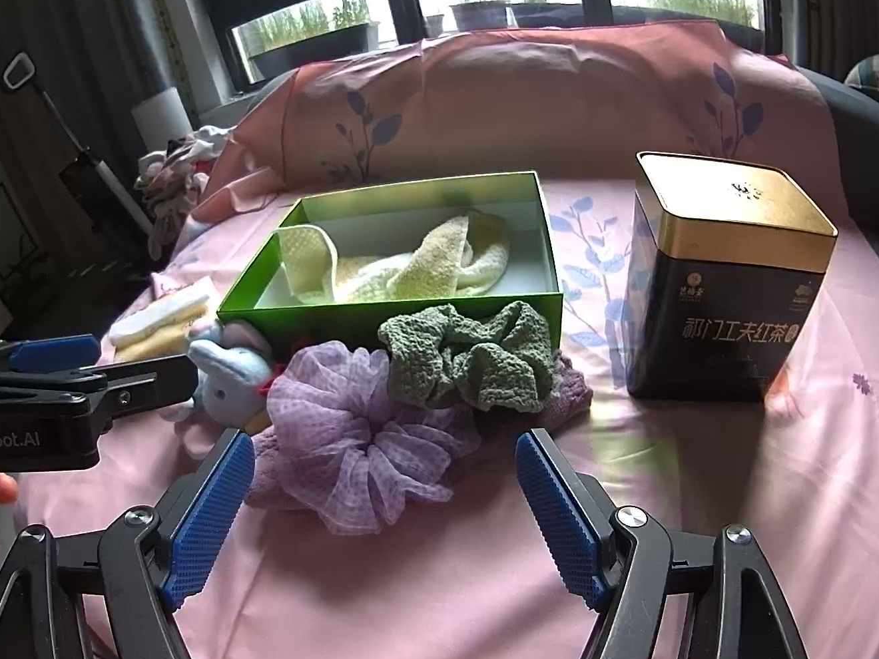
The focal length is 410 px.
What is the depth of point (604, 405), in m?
0.25
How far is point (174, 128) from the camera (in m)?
1.04
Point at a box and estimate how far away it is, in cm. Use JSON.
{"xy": [732, 248], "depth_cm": 15.6}
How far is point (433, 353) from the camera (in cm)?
22.8
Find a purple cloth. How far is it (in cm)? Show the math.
Location: (343, 452)
Edge pixels: (267, 411), (444, 471)
Size in the image = sqrt((444 - 267)^2 + (471 - 411)^2) = 187 px
Physical size ≈ 10.3 cm
Distance = focal length * physical size / size in the image = 410 * 10.3 / 187 = 22.6 cm
